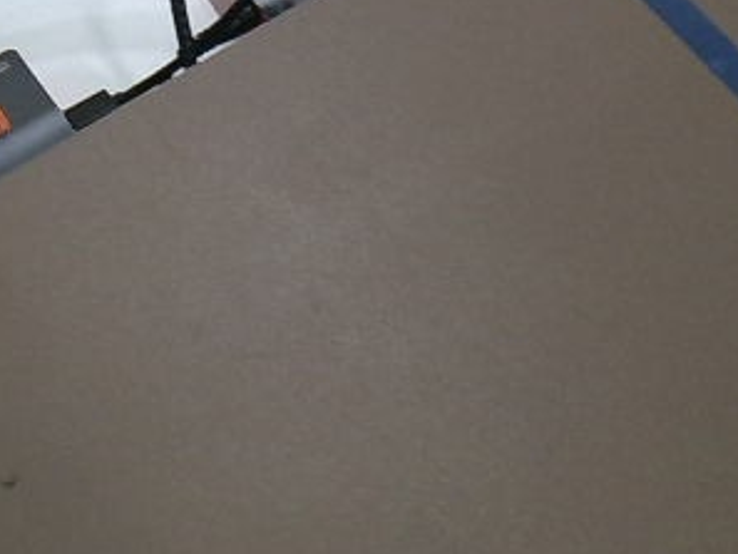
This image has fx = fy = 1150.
Tell me the distance from the camera to point (644, 513). (Unit: centimetres) Just the number.
26.4
What distance is point (63, 68) from the camera at? (Unit: centimetres) Just the number.
45.7
what is distance of point (612, 440) to the camera
(Unit: centimetres) Just the number.
27.2
How far is point (580, 277) from where the picture was taken? (Unit: centimetres) Just the number.
29.2
